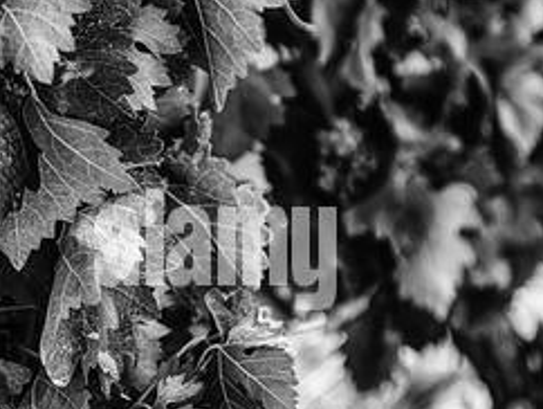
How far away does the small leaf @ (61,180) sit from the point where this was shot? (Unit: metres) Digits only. 1.30
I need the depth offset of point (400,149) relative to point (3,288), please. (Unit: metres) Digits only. 0.60
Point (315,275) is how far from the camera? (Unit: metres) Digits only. 1.89
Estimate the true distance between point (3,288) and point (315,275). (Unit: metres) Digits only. 0.59
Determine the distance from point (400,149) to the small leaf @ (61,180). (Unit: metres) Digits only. 0.74
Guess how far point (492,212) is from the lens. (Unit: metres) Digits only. 2.12
